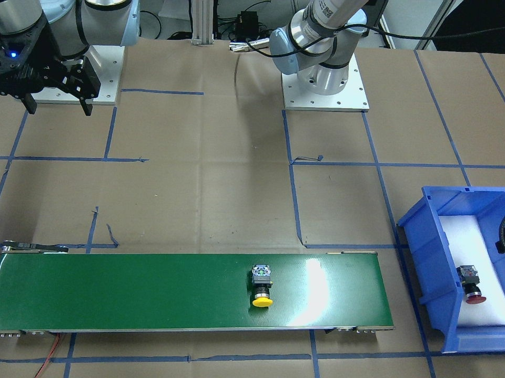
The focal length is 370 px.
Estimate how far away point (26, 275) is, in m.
0.734
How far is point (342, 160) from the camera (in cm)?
99.7
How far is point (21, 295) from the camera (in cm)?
71.5
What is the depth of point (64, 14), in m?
0.896
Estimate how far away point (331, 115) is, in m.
1.086
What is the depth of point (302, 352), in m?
0.751
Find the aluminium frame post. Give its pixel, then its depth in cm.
(202, 10), 108.8 cm
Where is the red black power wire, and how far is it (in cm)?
(53, 349), 72.7 cm
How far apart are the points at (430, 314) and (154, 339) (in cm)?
58.9
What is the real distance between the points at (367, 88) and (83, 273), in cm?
96.0
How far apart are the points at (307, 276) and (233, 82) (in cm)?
64.2
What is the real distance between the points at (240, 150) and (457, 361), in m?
0.683
